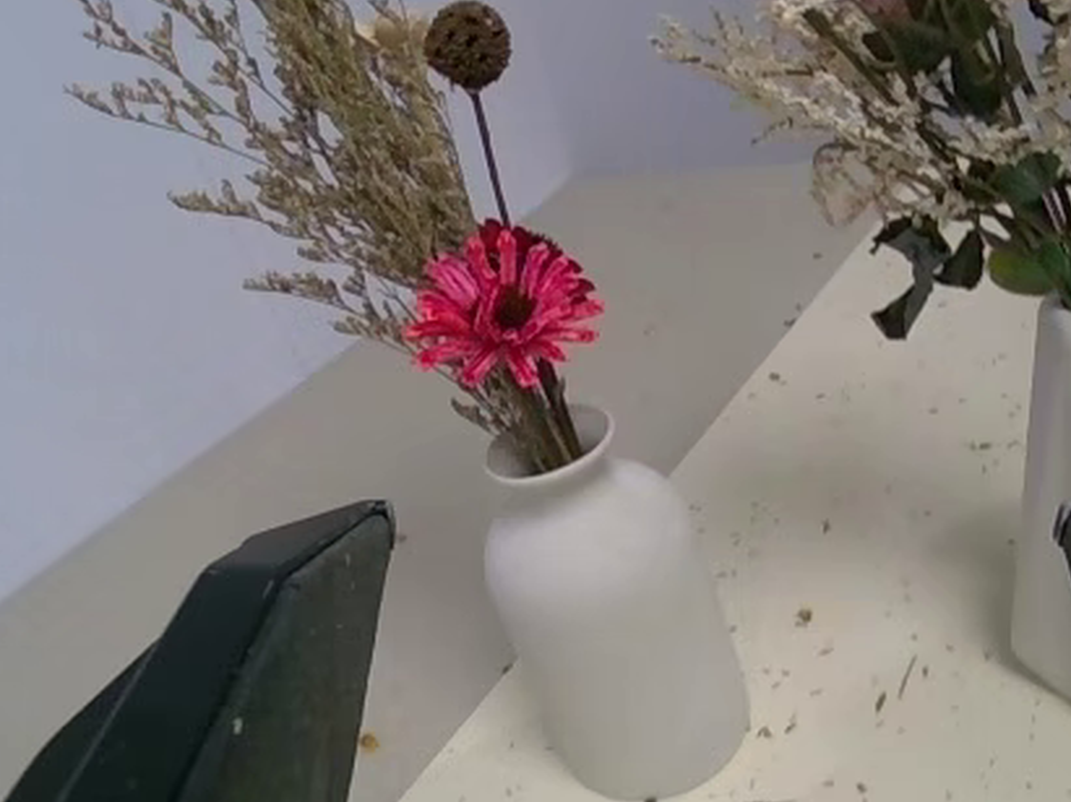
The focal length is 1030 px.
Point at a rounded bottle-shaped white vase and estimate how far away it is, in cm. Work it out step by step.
Location: (600, 584)
Endpoints: (514, 645), (707, 568)
Size in pixels = sqrt((707 - 514)^2 + (645 - 568)^2) = 208 px
True size ≈ 7.2 cm
Distance = focal length * true size / size in pixels = 1030 * 7.2 / 208 = 35.7 cm
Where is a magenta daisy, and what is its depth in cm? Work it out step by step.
Location: (501, 305)
Endpoints: (429, 369), (567, 257)
Size in pixels = sqrt((567 - 429)^2 + (369 - 257)^2) = 178 px
True size ≈ 5.3 cm
Distance = focal length * true size / size in pixels = 1030 * 5.3 / 178 = 30.7 cm
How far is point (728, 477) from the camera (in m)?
0.54
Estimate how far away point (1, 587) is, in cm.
66.2
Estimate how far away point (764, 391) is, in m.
0.60
